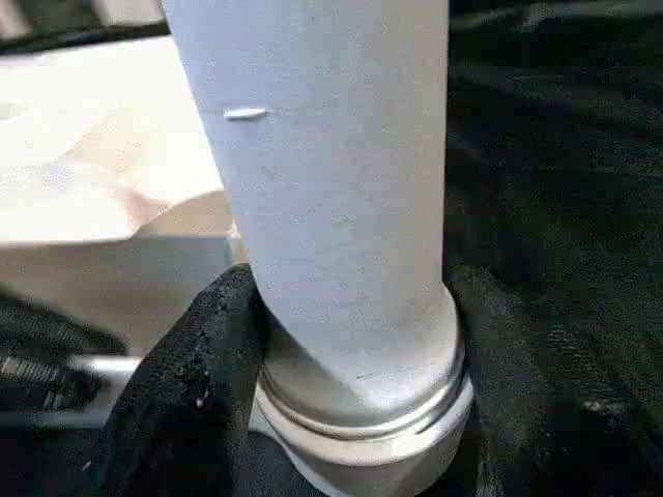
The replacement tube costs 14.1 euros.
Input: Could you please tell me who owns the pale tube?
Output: The photo can't tell me that.
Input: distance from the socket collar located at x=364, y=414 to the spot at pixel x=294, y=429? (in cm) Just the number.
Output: 1.5
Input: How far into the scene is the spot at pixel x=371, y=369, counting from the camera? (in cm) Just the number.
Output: 7.5
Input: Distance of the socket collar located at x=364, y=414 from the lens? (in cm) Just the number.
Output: 7.7
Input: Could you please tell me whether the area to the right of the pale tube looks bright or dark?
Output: Dark, almost black
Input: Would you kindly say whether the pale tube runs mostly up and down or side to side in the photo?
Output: The tube runs mostly up and down in the photo.
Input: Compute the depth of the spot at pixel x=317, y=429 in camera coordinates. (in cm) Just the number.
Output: 7.9
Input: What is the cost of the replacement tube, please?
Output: 14.1 euros
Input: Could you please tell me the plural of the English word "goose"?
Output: Geese
